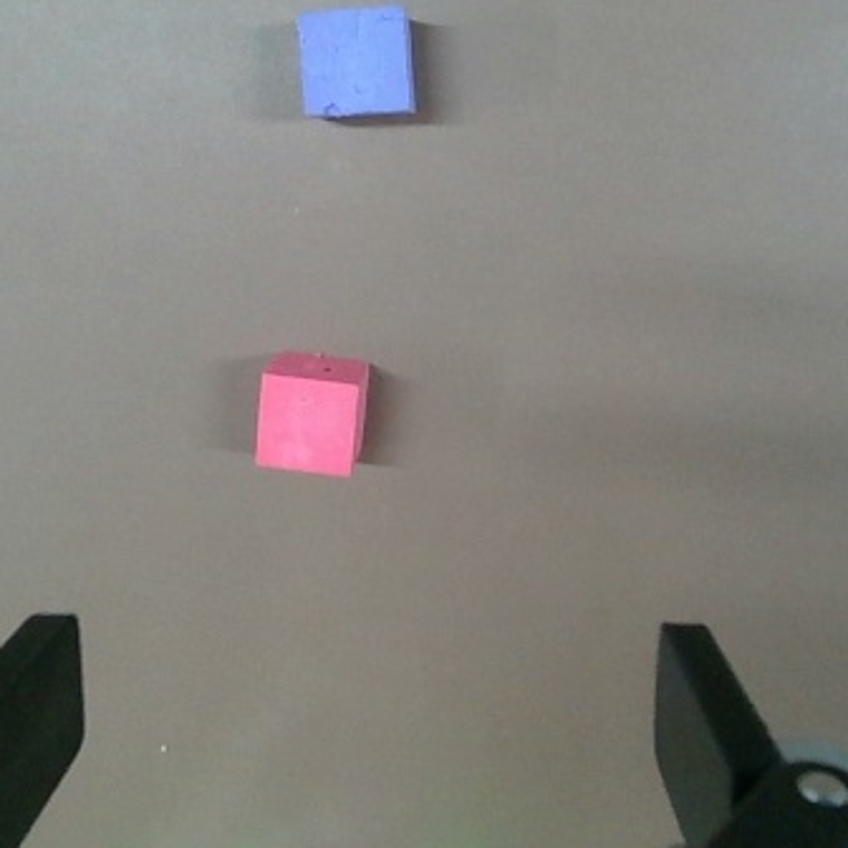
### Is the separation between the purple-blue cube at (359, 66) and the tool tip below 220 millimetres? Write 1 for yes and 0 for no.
0

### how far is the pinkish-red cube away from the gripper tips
437 millimetres in a straight line.

